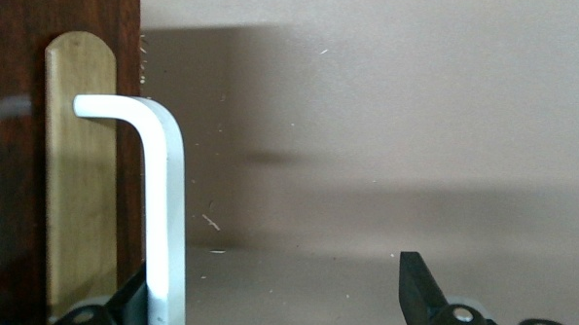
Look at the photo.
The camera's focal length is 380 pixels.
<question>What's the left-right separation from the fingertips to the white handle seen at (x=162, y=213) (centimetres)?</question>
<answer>About 3.7 centimetres left.</answer>
